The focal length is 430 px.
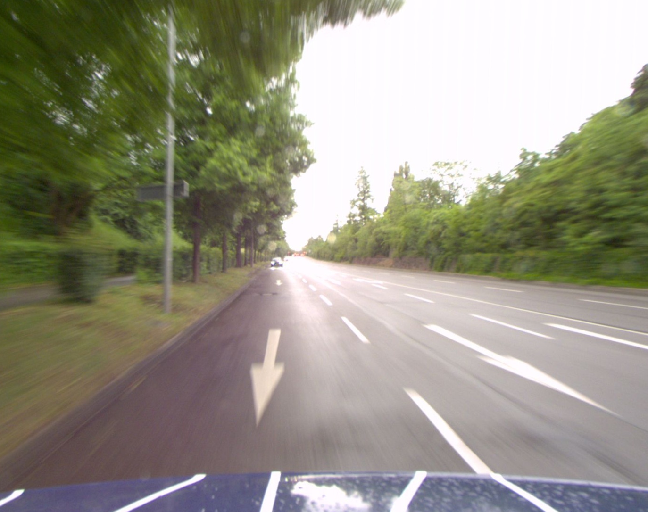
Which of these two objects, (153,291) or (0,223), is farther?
(0,223)

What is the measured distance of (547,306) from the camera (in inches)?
558

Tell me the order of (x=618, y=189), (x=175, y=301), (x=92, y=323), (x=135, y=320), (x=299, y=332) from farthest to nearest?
(x=618, y=189), (x=175, y=301), (x=299, y=332), (x=135, y=320), (x=92, y=323)

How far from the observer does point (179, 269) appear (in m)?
15.8

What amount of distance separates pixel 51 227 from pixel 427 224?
31.3 meters

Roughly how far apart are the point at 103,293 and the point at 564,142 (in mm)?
50409

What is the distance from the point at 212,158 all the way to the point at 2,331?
9.64 meters

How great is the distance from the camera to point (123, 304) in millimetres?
9434

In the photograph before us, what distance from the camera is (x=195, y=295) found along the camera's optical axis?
1321 centimetres

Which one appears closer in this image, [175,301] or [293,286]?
[175,301]

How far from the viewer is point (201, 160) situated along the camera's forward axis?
15.0 metres

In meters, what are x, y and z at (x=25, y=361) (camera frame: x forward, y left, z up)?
(4.53, 3.43, -1.20)

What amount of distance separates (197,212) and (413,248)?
29023 millimetres

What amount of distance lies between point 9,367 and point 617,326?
11.4 metres

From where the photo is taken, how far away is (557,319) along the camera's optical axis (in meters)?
11.3

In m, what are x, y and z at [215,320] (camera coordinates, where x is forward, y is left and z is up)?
(11.02, 2.94, -1.71)

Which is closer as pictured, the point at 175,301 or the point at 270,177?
the point at 175,301

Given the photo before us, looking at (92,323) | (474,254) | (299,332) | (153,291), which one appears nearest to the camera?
(92,323)

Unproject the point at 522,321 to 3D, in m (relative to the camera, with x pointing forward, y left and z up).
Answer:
(10.84, -4.61, -1.57)

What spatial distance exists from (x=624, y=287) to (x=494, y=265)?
10.3m

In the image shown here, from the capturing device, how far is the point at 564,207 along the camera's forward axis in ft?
72.2

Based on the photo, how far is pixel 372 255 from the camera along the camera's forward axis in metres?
57.4

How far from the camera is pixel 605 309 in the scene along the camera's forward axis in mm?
13173
